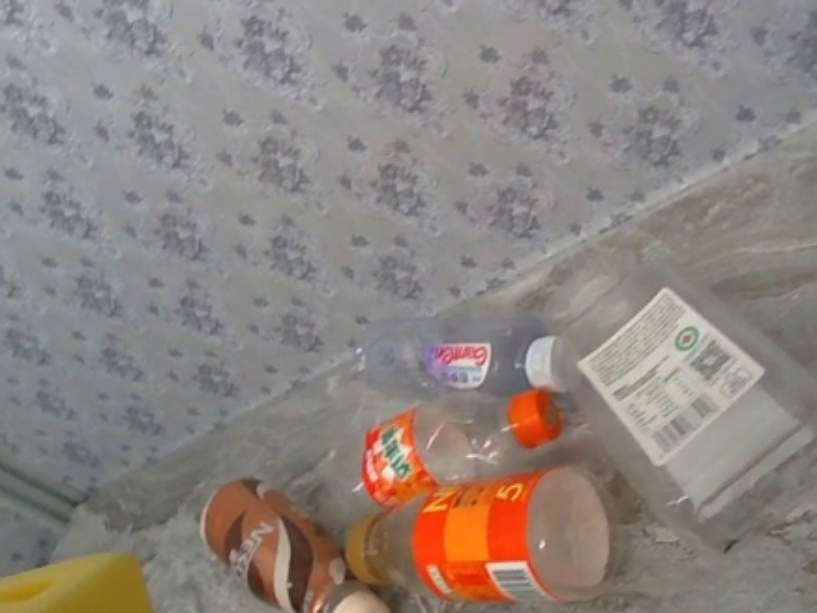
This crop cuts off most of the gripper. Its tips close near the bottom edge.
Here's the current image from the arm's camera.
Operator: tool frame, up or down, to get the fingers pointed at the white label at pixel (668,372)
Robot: For pointing at the white label at pixel (668,372), the required vertical shift in the end effector's frame is down.
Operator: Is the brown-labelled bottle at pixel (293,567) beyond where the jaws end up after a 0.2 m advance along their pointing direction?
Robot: yes
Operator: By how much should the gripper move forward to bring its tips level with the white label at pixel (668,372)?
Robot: 0.221 m from the fingertips.
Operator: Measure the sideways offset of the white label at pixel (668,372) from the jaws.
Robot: 0.076 m to the right, approximately.
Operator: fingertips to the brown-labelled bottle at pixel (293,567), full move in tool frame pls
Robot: It's 0.121 m to the left, 0.246 m down and 0.250 m forward in the gripper's frame.
